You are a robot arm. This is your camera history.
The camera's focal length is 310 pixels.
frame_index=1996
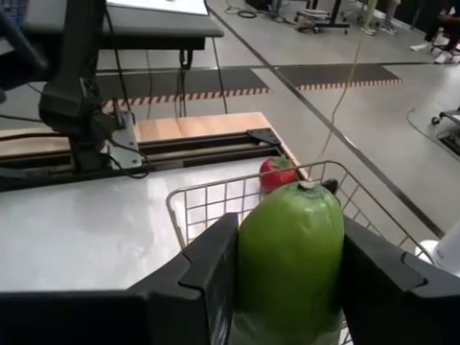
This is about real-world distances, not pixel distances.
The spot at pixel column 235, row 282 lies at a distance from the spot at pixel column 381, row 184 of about 2.2 meters.
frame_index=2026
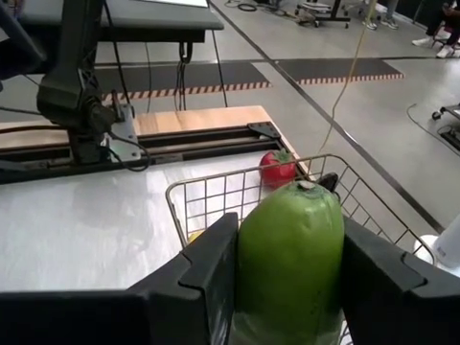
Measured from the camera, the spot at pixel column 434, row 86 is 3.4 meters away.
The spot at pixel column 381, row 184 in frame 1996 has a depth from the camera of 2.1 meters.
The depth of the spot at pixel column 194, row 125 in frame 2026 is 0.7 meters.
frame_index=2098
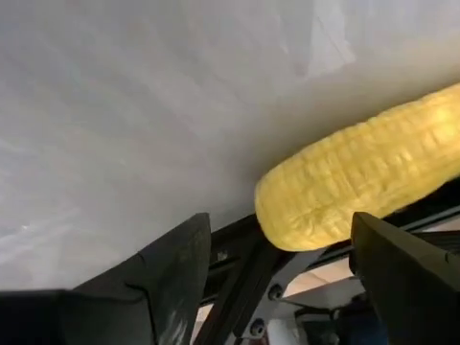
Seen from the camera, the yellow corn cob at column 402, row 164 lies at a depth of 0.1 meters.
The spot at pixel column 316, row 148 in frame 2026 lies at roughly 2.2 meters from the camera.
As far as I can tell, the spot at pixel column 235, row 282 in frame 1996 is 0.1 meters from the camera.
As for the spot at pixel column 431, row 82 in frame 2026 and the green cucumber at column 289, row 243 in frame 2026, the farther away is the spot at pixel column 431, row 82 in frame 2026.
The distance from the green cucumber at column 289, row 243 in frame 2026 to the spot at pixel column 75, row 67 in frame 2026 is 0.5 meters.
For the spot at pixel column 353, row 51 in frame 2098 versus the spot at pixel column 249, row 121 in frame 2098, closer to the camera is the spot at pixel column 353, row 51 in frame 2098.
